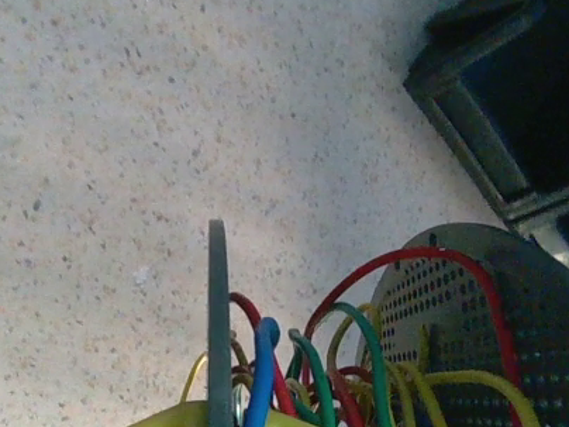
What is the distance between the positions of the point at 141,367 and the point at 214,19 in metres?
0.187

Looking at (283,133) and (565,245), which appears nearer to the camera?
(283,133)

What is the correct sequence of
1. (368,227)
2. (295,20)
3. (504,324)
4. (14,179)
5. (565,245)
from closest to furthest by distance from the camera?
1. (504,324)
2. (14,179)
3. (295,20)
4. (368,227)
5. (565,245)

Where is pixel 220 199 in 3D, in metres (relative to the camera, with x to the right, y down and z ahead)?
(-0.035, -0.008, 0.298)

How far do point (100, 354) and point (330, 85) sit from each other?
198 mm

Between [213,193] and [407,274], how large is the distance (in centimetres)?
14.3

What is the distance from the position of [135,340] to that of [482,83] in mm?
276

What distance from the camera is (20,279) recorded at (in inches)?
9.79

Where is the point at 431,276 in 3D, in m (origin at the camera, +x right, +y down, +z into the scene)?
(0.042, 0.019, 0.164)

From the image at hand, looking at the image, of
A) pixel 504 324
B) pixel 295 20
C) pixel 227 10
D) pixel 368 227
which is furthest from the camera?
pixel 368 227

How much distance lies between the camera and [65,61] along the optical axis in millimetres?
250

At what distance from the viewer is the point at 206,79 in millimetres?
287

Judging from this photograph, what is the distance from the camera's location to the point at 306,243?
0.330 m

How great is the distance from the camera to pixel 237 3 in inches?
11.48

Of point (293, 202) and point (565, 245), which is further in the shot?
point (565, 245)

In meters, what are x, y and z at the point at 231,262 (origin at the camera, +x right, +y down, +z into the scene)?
(-0.030, 0.028, 0.306)

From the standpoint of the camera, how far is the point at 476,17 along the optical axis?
31.9 cm

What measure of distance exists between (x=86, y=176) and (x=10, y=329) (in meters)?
0.082

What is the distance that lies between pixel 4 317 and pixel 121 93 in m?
0.123

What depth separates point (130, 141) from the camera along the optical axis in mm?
270

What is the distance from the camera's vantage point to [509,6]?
30.1cm

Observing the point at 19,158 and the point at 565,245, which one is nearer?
the point at 19,158

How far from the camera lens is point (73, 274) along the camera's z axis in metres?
0.261
